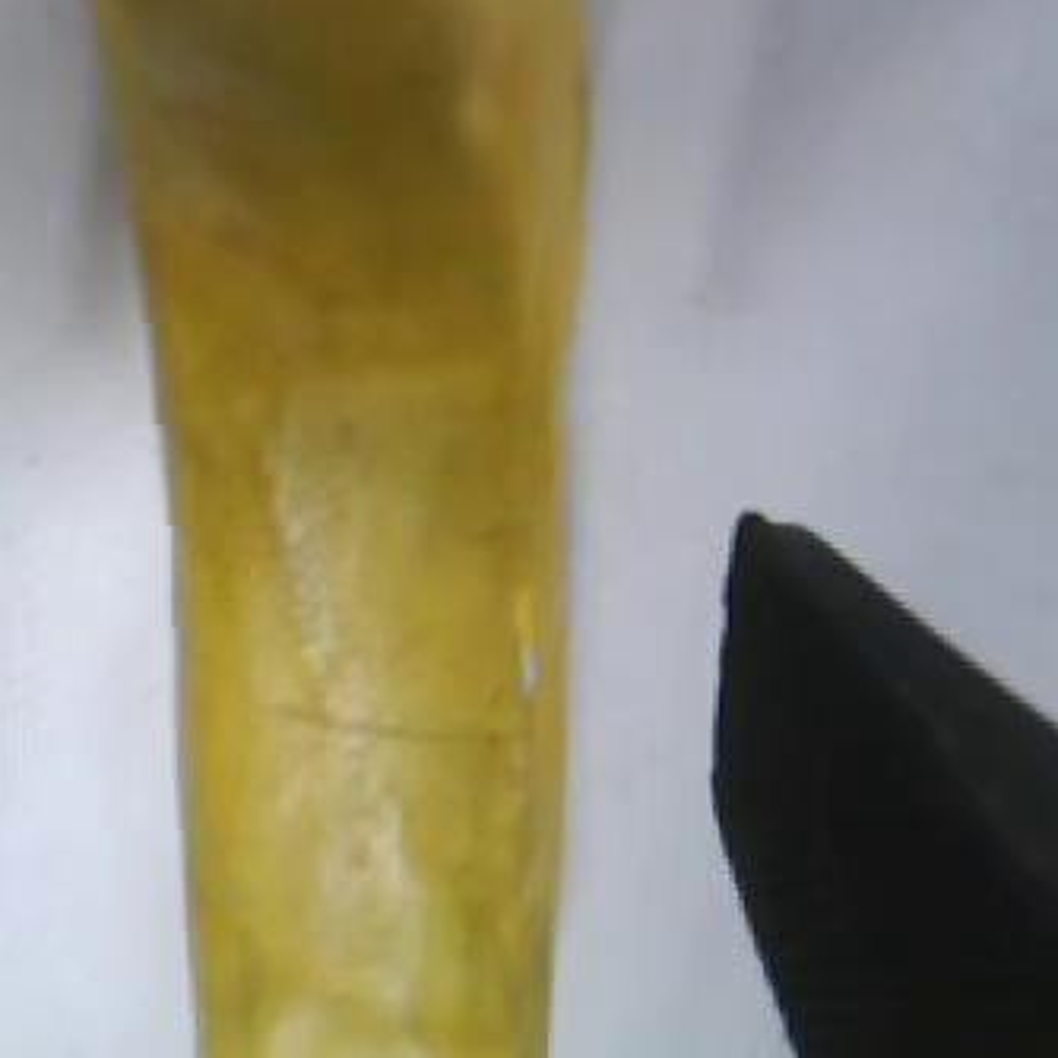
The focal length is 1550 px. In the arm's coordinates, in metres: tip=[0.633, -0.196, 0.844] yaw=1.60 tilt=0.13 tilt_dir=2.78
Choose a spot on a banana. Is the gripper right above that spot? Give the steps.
Banana: at (353, 407)
Going straight down, the gripper lands at: (332, 554)
Gap right in the image: about 0.002 m
Gap up in the image: about 0.015 m
Image right, in the arm's axes = (cos(yaw), sin(yaw)) = (cos(1.60), sin(1.60)) = (-0.029, 1.000)
Image up, in the arm's axes = (-sin(yaw), cos(yaw)) = (-1.000, -0.029)
Move = gap right * image right + gap up * image up = 0.002 * (-0.029, 1.000) + 0.015 * (-1.000, -0.029) = (-0.015, 0.002) m
Target = tip + move = (0.633, -0.196) + (-0.015, 0.002) = (0.618, -0.194) m
Distance to move = sqrt((-0.015)^2 + 0.002^2) = 0.015 m
Lined up (within 0.02 m)? 0.015 < 0.02, so yes
